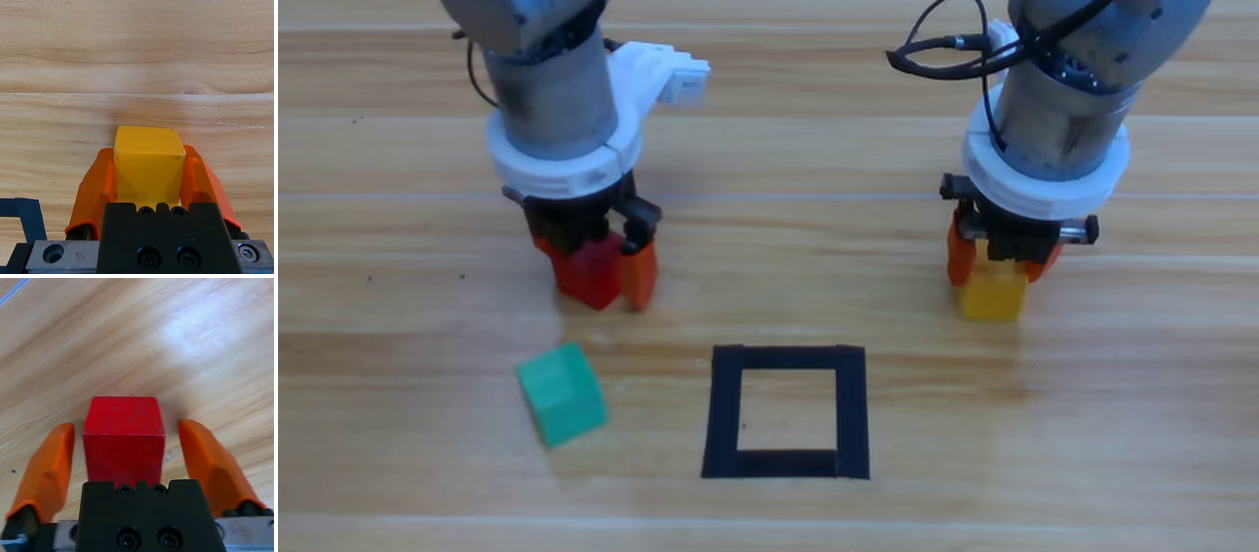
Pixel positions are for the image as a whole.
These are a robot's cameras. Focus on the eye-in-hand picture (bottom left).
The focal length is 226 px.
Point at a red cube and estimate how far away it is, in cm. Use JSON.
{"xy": [123, 443], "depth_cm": 11.2}
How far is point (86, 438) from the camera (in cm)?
11.2
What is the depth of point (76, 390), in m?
0.139
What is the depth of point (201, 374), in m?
0.130
